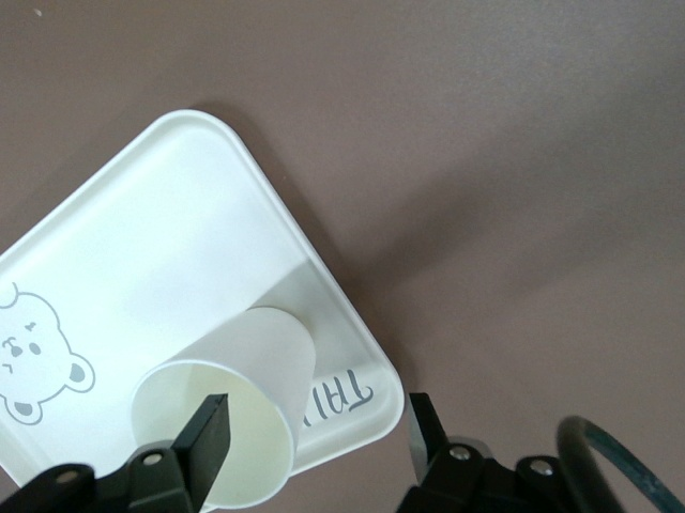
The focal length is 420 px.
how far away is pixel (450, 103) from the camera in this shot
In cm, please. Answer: approx. 20.5 cm
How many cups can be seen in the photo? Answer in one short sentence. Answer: There is one cup.
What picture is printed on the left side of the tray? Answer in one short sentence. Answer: A grey line drawing of a bear's face is printed there.
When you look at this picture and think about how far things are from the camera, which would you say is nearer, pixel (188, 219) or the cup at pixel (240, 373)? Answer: the cup at pixel (240, 373)
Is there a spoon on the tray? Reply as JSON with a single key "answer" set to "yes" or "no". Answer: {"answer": "no"}
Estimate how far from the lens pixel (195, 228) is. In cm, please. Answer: approx. 24.4 cm
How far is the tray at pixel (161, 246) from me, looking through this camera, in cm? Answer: approx. 25.1 cm
